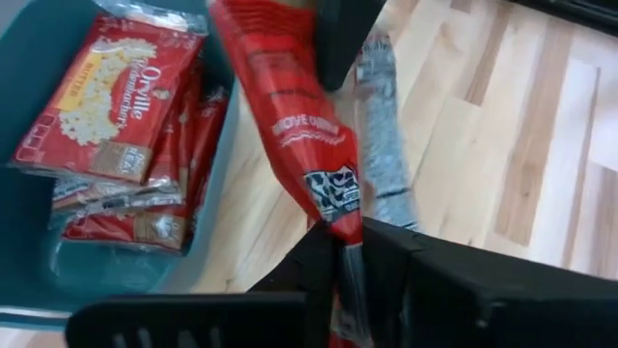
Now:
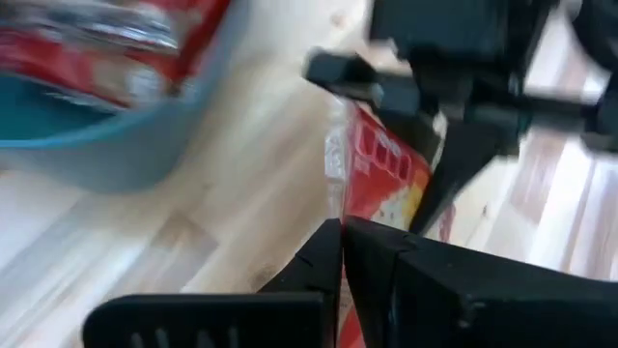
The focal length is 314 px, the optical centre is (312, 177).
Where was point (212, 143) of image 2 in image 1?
[227, 245]
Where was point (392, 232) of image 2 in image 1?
on the gripper
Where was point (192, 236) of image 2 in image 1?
hidden
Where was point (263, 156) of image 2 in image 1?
[266, 246]
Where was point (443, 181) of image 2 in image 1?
moved
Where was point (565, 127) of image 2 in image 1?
moved
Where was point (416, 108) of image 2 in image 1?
hidden
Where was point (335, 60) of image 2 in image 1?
moved
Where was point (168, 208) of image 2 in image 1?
hidden
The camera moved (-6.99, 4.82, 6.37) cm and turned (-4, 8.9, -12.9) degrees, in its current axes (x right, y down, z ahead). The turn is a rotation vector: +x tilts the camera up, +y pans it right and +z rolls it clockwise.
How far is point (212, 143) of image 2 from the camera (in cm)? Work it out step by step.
Match in image 1: (227, 245)
Lens distortion: small
Without the rotation = (227, 245) rotated by (4, -8.9, 12.9) degrees = (162, 199)
Parallax in y = 199 − 143 = 56 px
Pixels from centre = 199 − 177 = 22 px
Depth = (focal length × move down − pixels from centre × move ahead) ÷ parallax = (314 × 4.82 − 22 × 6.37) ÷ 56 = (1513.48 − 140.14) ÷ 56 = 1373.34 ÷ 56 = 24.5 cm
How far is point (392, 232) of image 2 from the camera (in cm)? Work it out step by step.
Match in image 1: it moves with the camera, so can't triangulate
Estimated depth ≈ 8.5 cm
